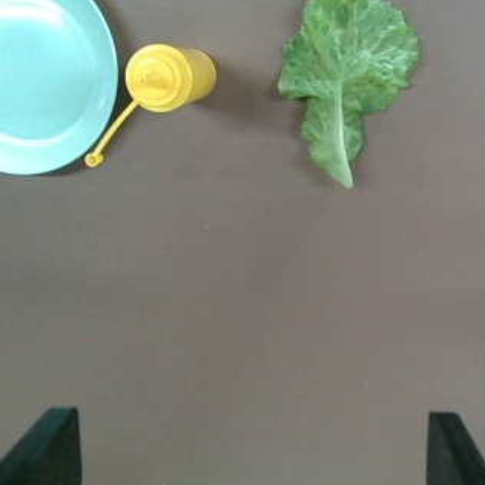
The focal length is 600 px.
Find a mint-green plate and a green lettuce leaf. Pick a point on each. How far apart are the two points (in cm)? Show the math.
Mint-green plate: at (9, 42), depth ≈ 55.4 cm
Green lettuce leaf: at (350, 54), depth ≈ 53.0 cm
Difference across the image ≈ 31.8 cm
Depth difference = 55.4 - 53.0 = 2.4 cm
Total distance = √(difference across the image² + depth difference²) = √(31.8² + 2.4²) = 31.9 cm
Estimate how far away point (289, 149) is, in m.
0.573
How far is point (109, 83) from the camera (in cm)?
54.6
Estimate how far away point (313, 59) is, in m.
0.537
